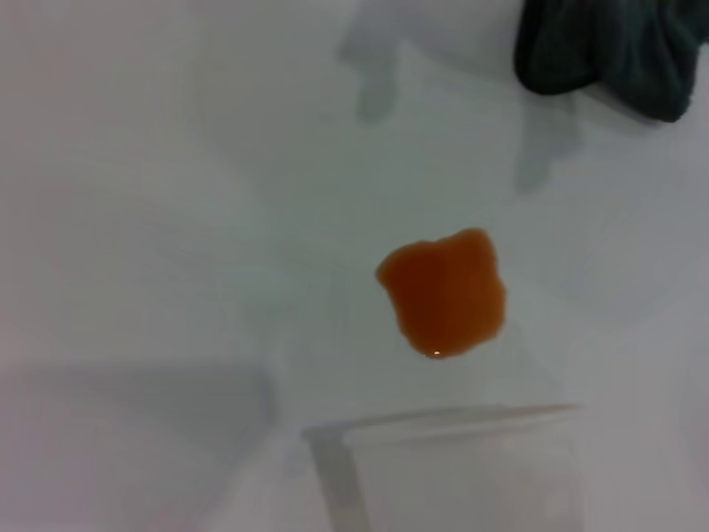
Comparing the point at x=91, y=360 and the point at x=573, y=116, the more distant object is the point at x=573, y=116.
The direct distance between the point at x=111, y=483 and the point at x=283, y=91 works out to 17 cm.
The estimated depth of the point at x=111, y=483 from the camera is 23 cm.
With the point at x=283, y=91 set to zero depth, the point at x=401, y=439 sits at -4 cm.
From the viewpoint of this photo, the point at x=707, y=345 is 27 cm away.
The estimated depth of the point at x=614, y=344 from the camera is 27 cm.
